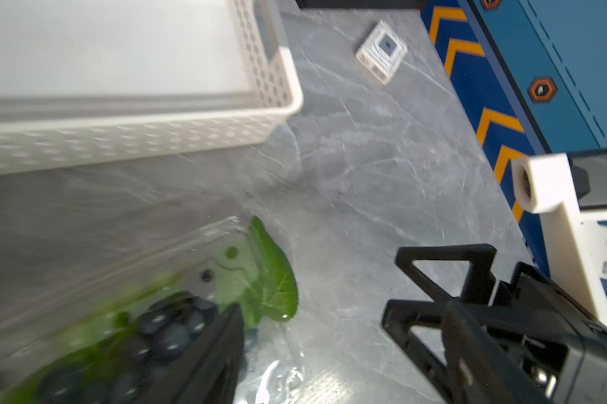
Describe the move, relative to the hand, that would put the fingertips at the white basket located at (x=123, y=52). A rough figure will do. Use a full sentence.
Along the gripper's own axes, the white basket is offset from the fingertips by 21 cm left, 5 cm up and 22 cm forward.
How far laterally do the gripper fingers have to travel to be aligned with the green leaf located at (x=280, y=287)? A rough figure will do. Use a full sentence.
I need to move sideways to line up with the green leaf located at (x=280, y=287), and the move is 5 cm left.
what depth is the green leaf located at (x=280, y=287) at
A rough figure will do. Use a full sentence.
Along the camera's viewing axis, the green leaf located at (x=280, y=287) is 22 cm out.
